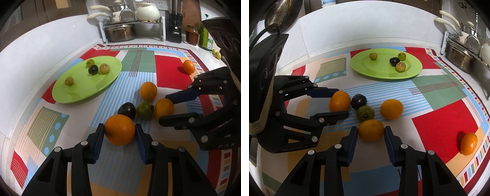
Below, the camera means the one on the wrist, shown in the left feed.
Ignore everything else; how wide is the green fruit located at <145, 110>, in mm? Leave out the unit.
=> 25
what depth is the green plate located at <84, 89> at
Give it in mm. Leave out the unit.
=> 213
